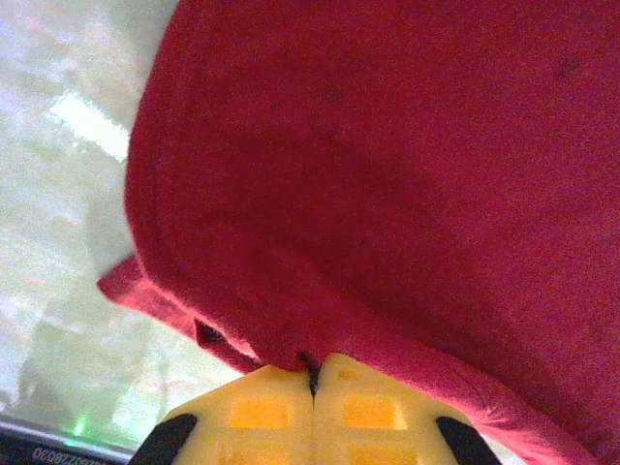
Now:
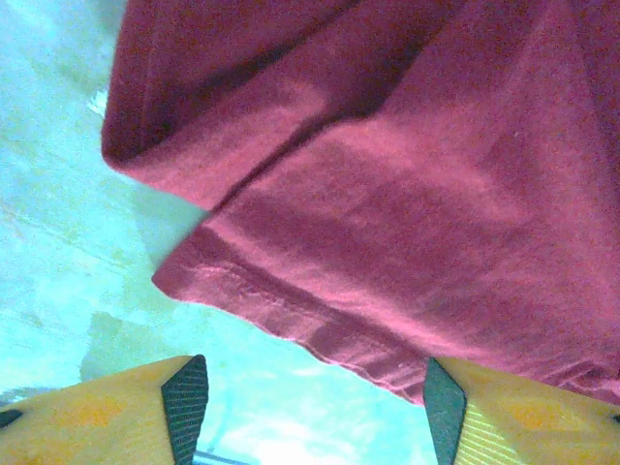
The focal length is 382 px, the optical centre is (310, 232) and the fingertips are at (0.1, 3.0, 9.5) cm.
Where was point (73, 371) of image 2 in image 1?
[13, 381]
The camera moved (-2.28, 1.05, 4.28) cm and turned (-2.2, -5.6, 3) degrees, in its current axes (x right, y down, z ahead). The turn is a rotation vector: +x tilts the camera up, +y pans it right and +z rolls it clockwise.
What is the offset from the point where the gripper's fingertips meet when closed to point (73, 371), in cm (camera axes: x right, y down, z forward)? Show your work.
Match in image 1: (13, 381)
Lens distortion: small, but the shift is too small to rely on once the turn is undone
Depth by eye ≈ 17.3 cm
Right of the camera ≈ -10.9 cm
Down from the camera ≈ 6.4 cm
From the fingertips = (right, down, depth) − fingertips = (-10.9, 6.4, 17.3) − (0.1, 3.0, 9.5) = (-11.0, 3.4, 7.8) cm
Is that point where the fingertips would close? no
